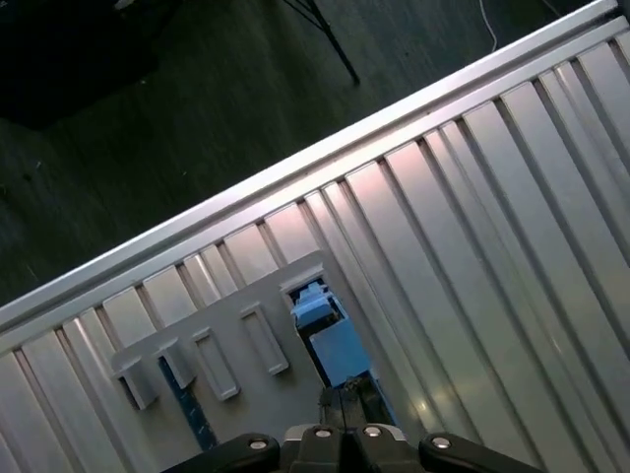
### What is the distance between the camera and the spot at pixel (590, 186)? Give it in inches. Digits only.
13.6

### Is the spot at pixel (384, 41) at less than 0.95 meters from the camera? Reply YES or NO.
NO

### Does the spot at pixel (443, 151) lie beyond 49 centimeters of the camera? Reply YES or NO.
NO

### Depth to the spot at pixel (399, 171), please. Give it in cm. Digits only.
34.4

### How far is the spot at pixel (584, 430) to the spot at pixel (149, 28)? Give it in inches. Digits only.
53.3

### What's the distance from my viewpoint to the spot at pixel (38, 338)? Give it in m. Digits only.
0.334

